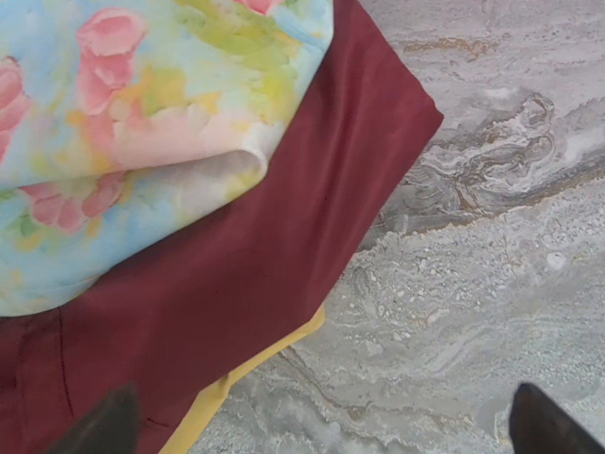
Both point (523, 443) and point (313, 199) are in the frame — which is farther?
point (313, 199)

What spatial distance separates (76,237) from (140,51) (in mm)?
76

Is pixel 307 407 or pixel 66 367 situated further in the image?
pixel 307 407

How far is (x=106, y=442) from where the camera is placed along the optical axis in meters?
0.089

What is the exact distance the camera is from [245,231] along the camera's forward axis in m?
0.185

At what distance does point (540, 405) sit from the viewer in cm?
8.7

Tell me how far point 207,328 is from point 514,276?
0.186m

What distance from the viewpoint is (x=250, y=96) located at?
0.164 metres

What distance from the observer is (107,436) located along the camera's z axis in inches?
3.48

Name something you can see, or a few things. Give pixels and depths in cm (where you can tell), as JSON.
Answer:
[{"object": "maroon cloth", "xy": [214, 294], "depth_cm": 19.2}, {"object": "mustard cloth", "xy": [189, 426]}]

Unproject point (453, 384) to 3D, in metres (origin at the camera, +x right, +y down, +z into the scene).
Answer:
(0.088, 0.083, 0.252)

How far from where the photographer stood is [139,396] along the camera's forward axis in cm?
20.3

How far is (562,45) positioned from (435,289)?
20.1 centimetres

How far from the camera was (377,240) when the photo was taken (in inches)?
10.91

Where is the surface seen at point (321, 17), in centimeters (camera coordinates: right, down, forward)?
(0.9, -9.2, 18.7)

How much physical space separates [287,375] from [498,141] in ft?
0.657

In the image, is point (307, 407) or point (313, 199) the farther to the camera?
point (307, 407)

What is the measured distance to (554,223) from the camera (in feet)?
0.869
